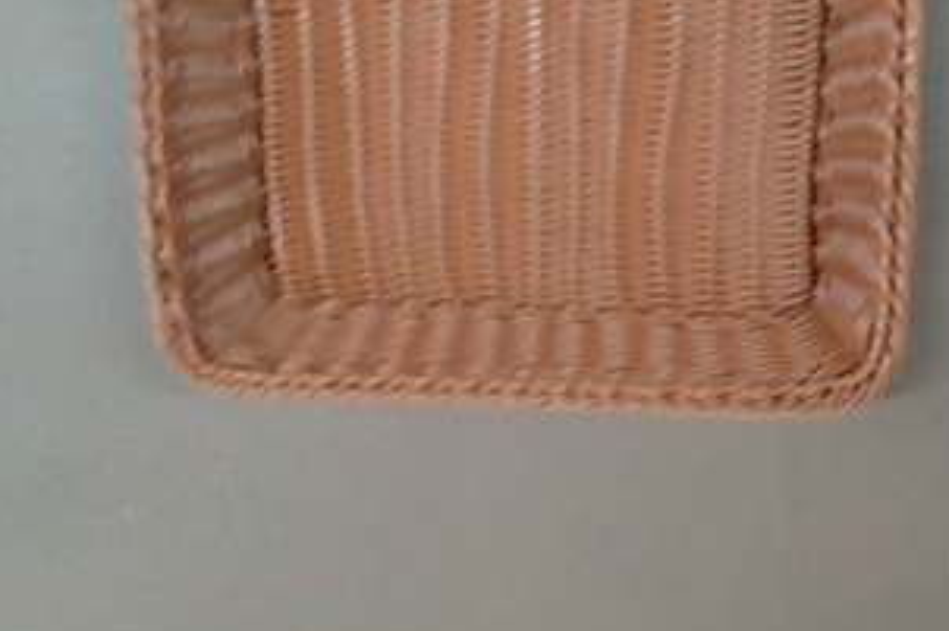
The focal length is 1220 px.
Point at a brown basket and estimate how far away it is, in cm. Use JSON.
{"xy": [520, 120], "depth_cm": 58.8}
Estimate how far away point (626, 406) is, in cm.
55.6
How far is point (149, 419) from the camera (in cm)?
63.2
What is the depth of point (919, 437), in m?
0.614
